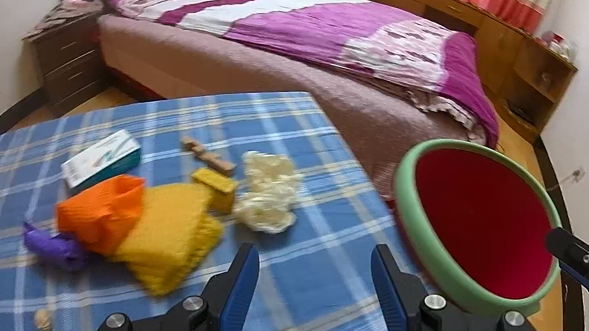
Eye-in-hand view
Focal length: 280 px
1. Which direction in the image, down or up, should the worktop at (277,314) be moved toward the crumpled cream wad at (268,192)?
Up.
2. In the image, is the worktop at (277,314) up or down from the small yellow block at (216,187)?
Down.
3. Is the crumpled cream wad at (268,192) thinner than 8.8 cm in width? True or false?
True.
